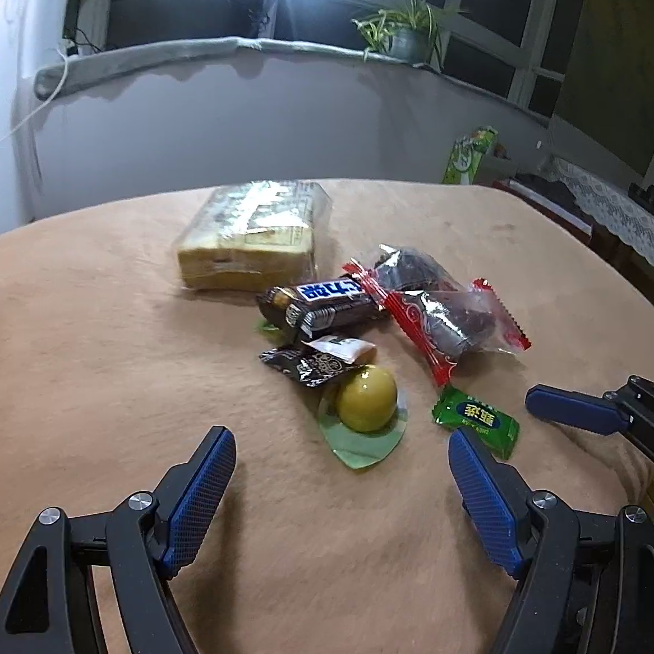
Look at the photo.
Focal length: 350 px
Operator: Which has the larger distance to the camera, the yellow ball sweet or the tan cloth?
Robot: yellow ball sweet
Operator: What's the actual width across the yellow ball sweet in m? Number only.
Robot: 0.029
